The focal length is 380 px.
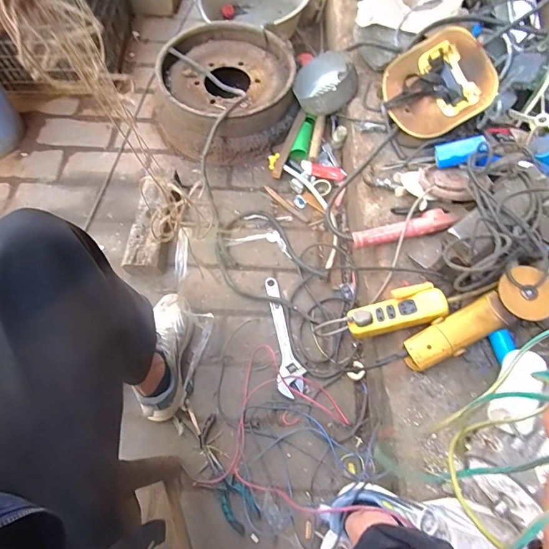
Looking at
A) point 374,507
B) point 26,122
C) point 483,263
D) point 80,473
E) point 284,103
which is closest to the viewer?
point 80,473

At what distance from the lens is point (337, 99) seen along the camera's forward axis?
1054 millimetres

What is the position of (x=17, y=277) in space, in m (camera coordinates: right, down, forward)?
(-0.279, 0.003, 0.412)

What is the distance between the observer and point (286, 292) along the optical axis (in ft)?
3.181

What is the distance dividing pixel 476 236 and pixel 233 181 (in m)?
0.692

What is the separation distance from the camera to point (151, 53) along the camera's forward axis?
136.1 centimetres

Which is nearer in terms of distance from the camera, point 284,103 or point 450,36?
point 450,36

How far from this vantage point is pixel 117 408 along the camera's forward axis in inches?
18.58

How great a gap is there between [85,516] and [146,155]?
99.8 centimetres

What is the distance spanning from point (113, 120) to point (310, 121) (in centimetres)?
63.7

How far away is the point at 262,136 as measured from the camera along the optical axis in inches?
43.72

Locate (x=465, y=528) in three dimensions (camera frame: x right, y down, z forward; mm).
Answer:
(279, 371, 556)

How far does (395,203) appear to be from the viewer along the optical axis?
0.890 metres

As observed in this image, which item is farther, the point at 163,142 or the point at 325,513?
the point at 163,142

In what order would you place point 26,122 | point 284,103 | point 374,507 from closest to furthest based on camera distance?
point 374,507 → point 284,103 → point 26,122

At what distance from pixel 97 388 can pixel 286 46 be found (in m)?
1.109

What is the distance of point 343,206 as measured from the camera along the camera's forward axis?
1072 millimetres

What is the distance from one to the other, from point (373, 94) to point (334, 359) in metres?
0.726

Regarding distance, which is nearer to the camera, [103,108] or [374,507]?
[374,507]

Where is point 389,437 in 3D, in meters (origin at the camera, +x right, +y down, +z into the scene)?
(0.219, 0.310, 0.724)

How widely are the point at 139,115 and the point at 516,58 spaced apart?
42.15 inches

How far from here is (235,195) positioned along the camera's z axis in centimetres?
109.5

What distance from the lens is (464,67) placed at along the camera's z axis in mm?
908
